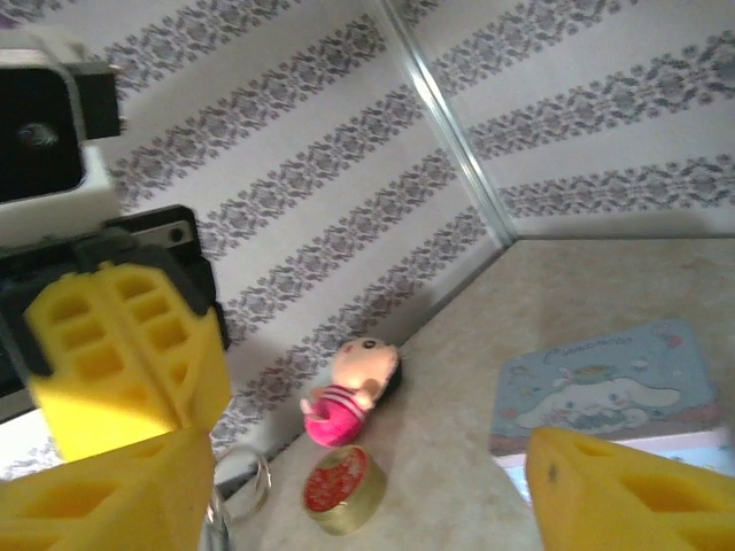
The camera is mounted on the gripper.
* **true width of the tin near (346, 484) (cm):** 9
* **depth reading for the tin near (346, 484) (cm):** 52
